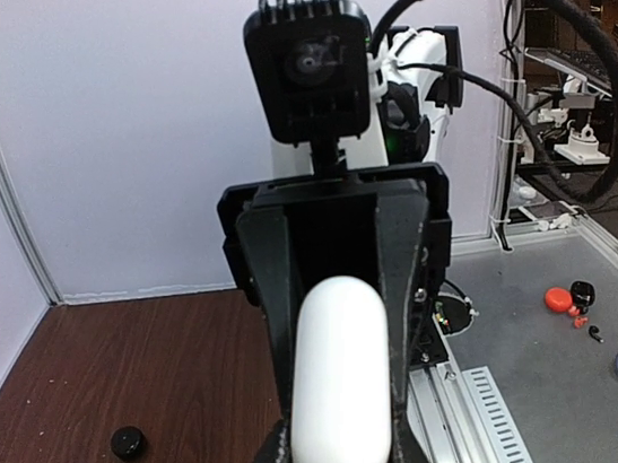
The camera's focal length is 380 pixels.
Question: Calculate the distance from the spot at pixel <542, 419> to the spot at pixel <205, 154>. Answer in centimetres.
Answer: around 65.6 cm

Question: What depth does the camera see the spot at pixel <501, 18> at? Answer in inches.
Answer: around 20.5 in

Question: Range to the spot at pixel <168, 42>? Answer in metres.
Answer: around 0.546 m

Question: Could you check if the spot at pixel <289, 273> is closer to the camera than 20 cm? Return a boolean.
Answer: true

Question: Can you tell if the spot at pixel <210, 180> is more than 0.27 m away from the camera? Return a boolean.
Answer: true

